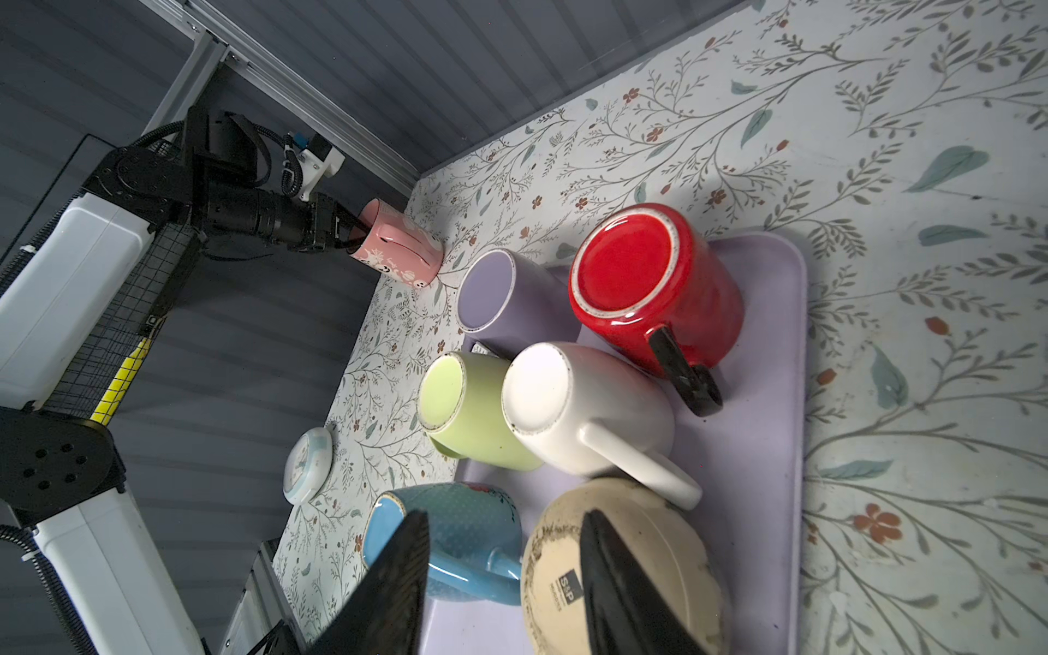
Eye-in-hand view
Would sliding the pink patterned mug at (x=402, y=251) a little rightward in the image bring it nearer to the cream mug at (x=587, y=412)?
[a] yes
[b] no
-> [a] yes
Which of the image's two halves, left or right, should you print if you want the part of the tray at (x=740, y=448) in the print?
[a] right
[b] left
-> [a] right
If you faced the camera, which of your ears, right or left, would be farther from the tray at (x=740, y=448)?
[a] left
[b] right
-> [b] right
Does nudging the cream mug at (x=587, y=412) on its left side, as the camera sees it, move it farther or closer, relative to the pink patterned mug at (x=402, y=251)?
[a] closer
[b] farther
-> [b] farther
